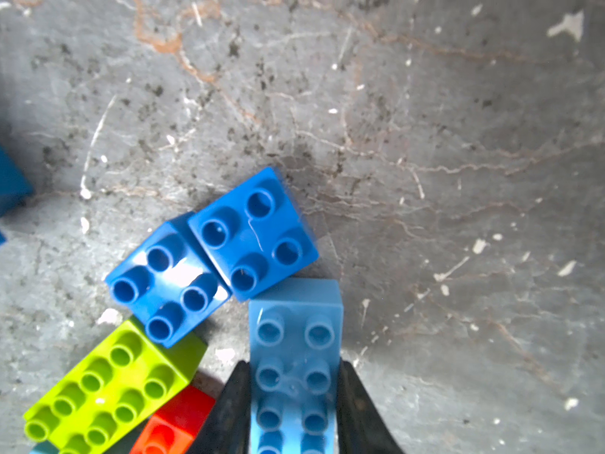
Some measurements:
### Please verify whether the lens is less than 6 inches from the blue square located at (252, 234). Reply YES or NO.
YES

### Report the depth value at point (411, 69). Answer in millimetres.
Approximately 87 millimetres

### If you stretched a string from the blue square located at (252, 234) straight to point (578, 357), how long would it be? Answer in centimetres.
Approximately 14.6 centimetres

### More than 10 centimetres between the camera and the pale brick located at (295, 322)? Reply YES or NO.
NO

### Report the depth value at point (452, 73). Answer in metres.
Approximately 0.088 metres

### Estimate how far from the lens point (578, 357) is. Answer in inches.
Approximately 4.3 inches

